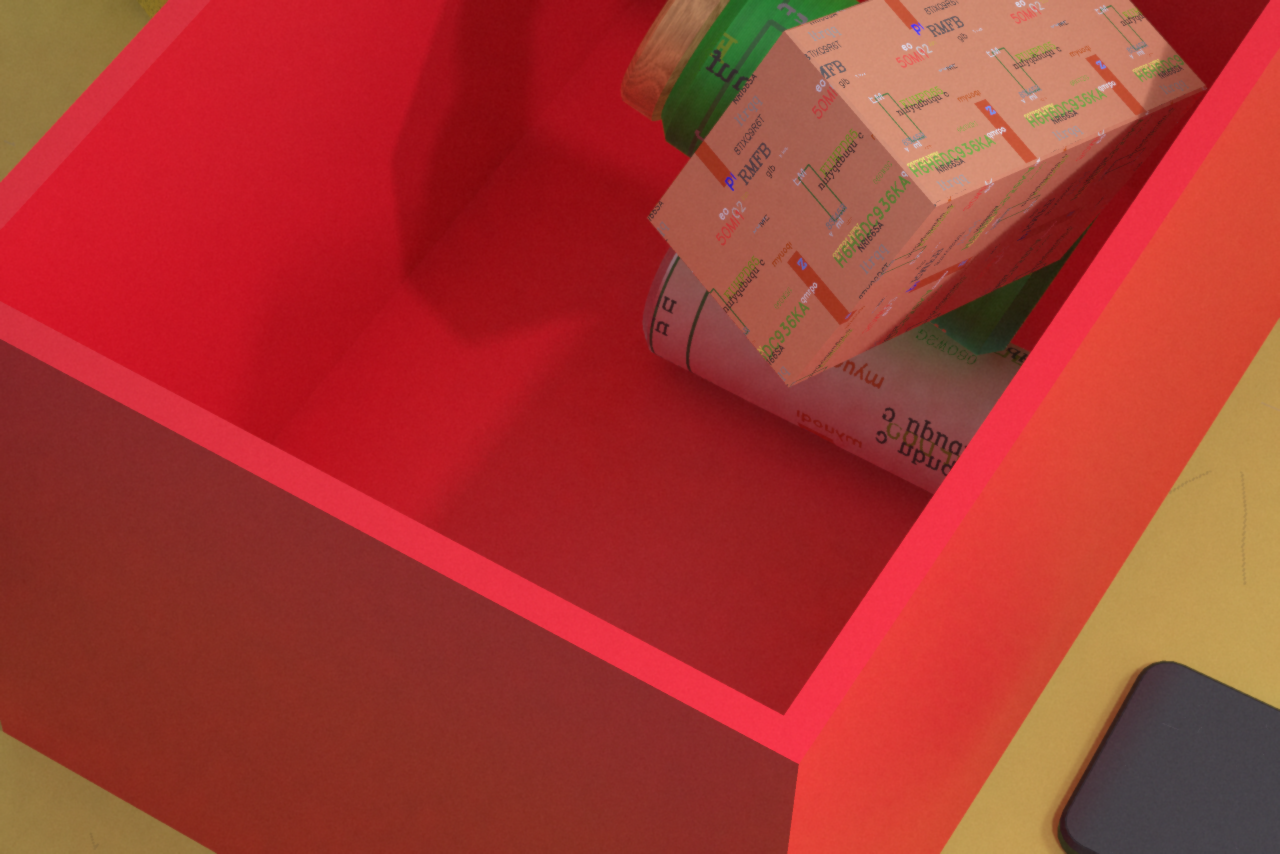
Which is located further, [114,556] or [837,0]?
[837,0]

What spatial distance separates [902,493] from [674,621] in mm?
88

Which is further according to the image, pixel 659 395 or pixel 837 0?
pixel 659 395

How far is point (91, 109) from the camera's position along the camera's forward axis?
3.117ft

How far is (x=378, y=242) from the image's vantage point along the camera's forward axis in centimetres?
115.8

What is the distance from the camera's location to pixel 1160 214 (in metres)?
0.940

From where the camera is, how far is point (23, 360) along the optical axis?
90.8cm

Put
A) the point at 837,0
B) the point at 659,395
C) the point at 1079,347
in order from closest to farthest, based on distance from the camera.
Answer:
the point at 1079,347
the point at 837,0
the point at 659,395

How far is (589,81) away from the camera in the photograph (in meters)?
1.246

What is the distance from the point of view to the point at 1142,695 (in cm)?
110.4

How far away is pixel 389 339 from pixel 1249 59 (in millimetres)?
328

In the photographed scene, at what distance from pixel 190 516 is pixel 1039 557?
0.239 m

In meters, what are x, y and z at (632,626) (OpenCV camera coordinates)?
(-0.002, 0.061, 1.119)

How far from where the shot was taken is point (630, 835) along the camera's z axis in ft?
3.006

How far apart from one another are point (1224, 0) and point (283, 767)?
1.266 feet

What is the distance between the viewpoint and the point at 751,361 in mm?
1133

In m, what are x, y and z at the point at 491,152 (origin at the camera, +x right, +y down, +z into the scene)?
(-0.050, -0.092, 1.211)

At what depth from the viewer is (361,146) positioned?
111.0cm

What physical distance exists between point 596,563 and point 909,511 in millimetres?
101

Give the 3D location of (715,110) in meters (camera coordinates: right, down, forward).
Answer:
(0.023, -0.094, 1.084)

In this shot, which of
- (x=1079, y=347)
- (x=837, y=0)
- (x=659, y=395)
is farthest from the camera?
(x=659, y=395)

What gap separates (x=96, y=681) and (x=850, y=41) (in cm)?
28.4

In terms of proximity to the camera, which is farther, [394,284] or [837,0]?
[394,284]
